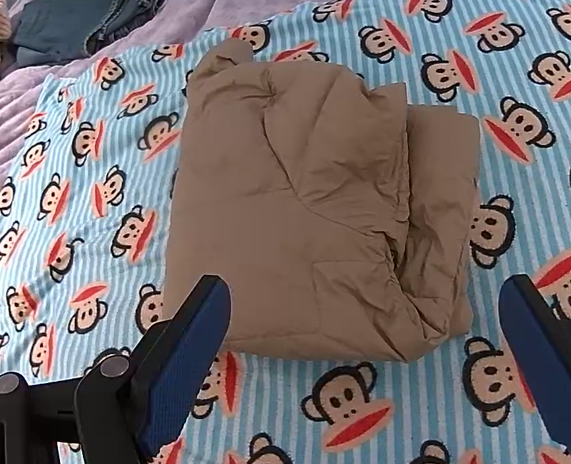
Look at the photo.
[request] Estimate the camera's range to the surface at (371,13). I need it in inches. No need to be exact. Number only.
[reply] 21
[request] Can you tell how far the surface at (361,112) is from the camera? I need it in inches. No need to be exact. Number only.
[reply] 13
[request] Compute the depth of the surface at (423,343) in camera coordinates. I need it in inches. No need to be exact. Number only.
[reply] 12
